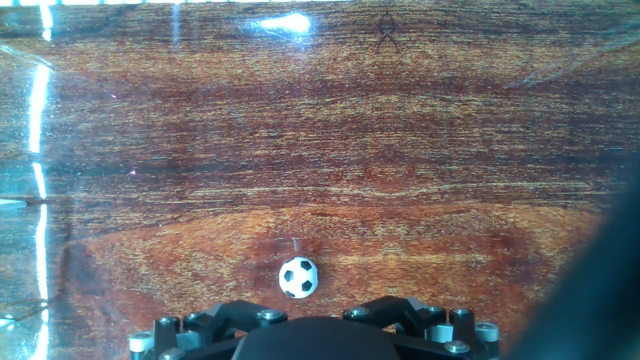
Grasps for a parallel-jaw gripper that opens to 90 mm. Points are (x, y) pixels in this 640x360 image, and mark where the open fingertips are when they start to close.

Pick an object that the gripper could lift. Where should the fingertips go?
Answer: [[269, 269], [329, 277]]

